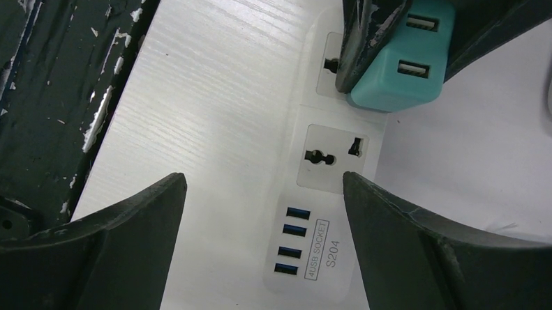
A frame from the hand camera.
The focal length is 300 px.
1. If a curtain were drawn across the photo starting from the left edge, would the teal plug be hidden before the centre is?
no
2. If you read the image row by row starting at the bottom edge, which of the white power strip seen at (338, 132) or the teal plug comes up first?
the white power strip
3. Does the teal plug fail to be nearer the lens than the white power strip?
no
